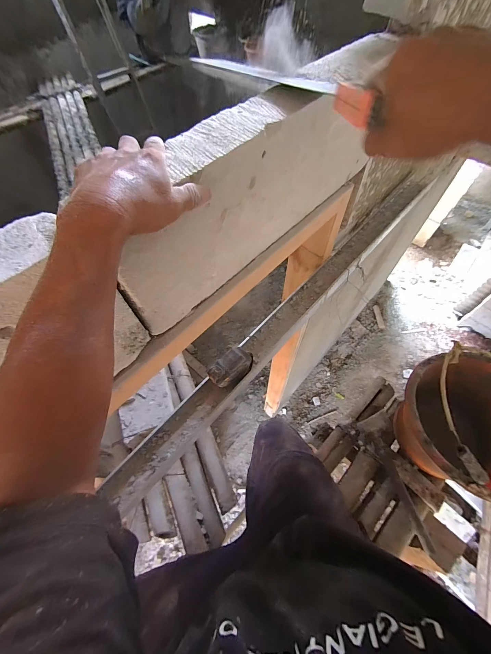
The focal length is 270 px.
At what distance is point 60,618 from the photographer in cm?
15.3

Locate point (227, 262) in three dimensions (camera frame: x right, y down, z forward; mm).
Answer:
(-29, -102, 423)

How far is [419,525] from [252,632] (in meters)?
0.539

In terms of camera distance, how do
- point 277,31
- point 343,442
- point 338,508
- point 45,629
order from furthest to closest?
1. point 343,442
2. point 338,508
3. point 277,31
4. point 45,629

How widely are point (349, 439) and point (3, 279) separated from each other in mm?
724

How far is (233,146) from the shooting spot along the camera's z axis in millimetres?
298

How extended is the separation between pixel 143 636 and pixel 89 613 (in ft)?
1.632

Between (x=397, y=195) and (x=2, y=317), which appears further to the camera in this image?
(x=397, y=195)

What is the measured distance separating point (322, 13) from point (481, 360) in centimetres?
255.5

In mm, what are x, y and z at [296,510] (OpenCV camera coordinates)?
(100, 362, 532)

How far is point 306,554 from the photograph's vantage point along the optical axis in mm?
398

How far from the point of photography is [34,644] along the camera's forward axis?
14.2 centimetres

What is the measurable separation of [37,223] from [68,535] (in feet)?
0.845

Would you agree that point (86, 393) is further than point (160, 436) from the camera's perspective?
No

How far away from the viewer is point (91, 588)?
0.556 ft

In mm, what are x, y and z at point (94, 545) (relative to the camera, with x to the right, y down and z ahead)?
(-104, 151, 186)

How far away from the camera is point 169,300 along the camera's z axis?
1.209ft

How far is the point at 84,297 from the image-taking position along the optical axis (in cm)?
19.3

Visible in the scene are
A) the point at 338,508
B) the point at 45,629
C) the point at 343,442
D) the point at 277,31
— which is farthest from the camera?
the point at 343,442

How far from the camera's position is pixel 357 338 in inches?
105.99

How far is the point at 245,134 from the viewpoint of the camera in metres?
0.310

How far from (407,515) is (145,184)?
0.773m

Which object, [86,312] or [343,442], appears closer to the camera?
[86,312]
